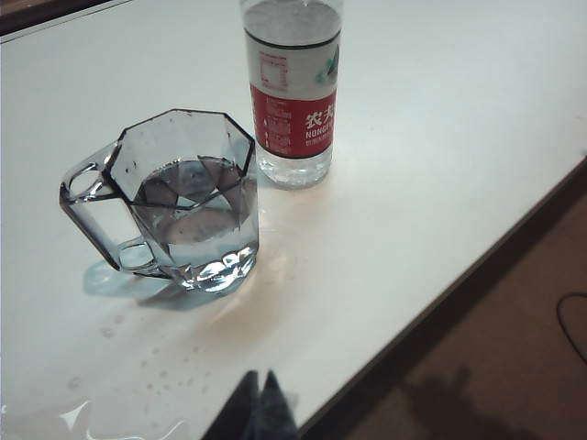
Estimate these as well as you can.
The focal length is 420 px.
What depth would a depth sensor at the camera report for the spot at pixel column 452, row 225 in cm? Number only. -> 32.9
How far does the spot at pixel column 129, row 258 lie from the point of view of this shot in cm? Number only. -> 28.8
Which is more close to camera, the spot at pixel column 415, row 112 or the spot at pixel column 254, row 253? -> spot at pixel column 254, row 253
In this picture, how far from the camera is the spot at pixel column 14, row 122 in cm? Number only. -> 41.0
